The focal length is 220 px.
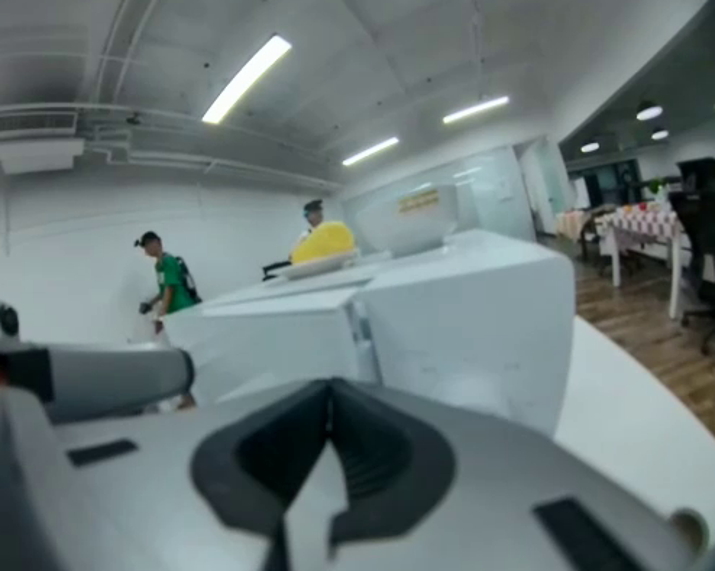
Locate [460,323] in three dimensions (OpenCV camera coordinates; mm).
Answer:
(48, 18, 98)

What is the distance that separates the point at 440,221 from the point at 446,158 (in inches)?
211.57

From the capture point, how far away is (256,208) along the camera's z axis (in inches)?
141.41

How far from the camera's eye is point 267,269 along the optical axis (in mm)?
3025

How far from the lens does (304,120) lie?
351.8cm

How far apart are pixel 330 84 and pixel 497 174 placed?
3694 millimetres

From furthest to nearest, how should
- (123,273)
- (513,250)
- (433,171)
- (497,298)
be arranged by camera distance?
(433,171) > (123,273) > (513,250) > (497,298)

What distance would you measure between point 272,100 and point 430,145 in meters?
3.489

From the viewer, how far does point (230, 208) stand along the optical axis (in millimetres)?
3111

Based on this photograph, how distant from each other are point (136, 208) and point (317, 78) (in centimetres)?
321.5

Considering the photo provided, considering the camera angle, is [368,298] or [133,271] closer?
[368,298]

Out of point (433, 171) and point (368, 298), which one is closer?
point (368, 298)

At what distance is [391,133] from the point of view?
15.161 ft

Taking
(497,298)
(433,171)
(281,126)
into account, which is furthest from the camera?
(433,171)

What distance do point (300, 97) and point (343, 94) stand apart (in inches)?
31.38

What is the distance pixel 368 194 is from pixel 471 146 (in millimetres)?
2687

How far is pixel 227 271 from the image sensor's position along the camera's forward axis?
297.2cm

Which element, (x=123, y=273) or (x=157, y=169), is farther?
(x=157, y=169)

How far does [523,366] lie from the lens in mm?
88

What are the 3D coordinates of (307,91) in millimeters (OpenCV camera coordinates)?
(-714, -3138, 2719)

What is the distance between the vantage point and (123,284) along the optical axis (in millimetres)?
1697

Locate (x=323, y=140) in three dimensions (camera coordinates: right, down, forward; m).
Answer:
(-0.732, -3.437, 4.516)

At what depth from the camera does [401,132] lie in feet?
14.936
